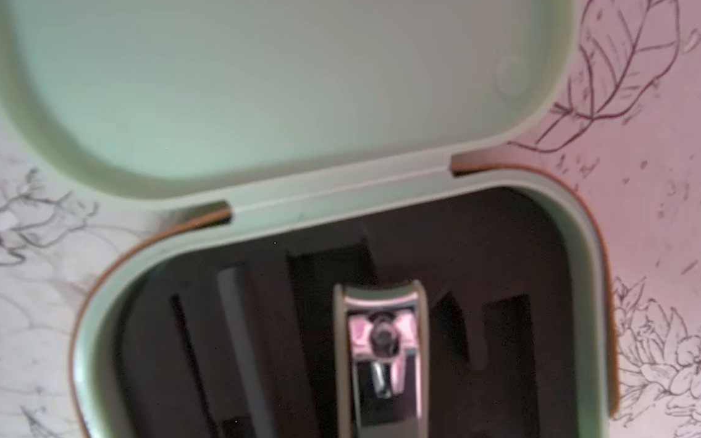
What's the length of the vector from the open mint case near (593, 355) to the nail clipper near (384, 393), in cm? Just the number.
5.3
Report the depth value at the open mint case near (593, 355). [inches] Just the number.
3.6
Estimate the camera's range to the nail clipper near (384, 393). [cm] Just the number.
7.6
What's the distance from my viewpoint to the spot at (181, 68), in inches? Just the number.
3.4
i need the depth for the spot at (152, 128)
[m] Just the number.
0.087
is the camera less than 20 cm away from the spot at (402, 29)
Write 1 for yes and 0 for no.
1
